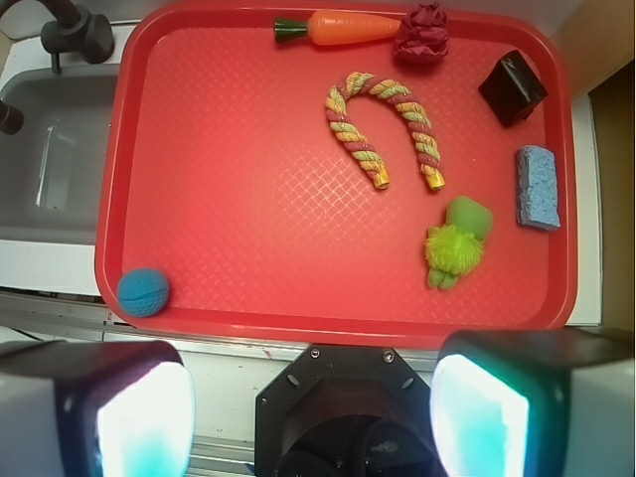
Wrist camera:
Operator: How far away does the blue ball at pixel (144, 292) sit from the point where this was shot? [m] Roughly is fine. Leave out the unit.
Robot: 0.26
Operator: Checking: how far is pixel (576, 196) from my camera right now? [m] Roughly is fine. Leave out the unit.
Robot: 0.29
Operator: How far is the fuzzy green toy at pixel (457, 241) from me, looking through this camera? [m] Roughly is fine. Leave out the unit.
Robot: 0.25
